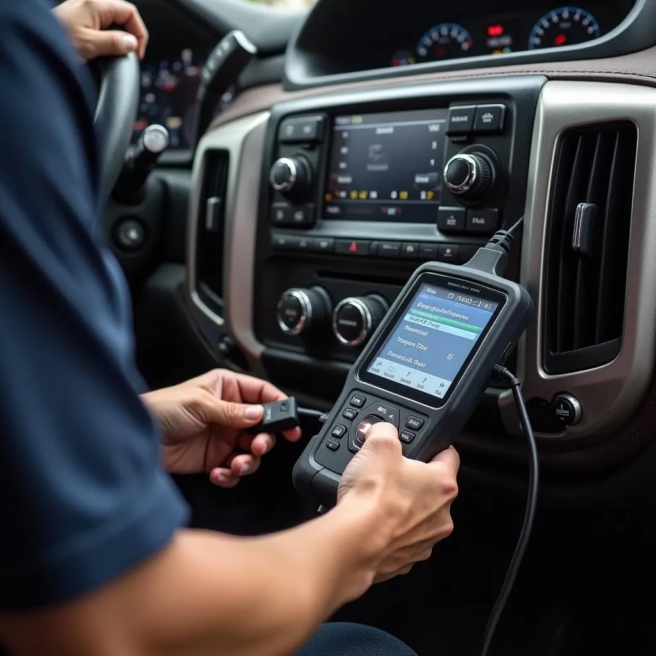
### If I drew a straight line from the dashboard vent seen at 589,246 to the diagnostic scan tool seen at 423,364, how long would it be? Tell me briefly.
Best guess: 15.0 cm.

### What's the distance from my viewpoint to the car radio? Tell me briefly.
103.2 cm, roughly.

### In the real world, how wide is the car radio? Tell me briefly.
Looks like 25.2 cm.

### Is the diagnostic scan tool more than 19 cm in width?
no

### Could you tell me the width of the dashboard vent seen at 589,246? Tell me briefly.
6.0 cm

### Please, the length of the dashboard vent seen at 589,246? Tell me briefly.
Best guess, 18.2 cm.

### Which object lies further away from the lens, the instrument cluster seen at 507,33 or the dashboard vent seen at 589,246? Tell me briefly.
Looks like the instrument cluster.

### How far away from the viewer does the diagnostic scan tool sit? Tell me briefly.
Approximately 87.6 cm.

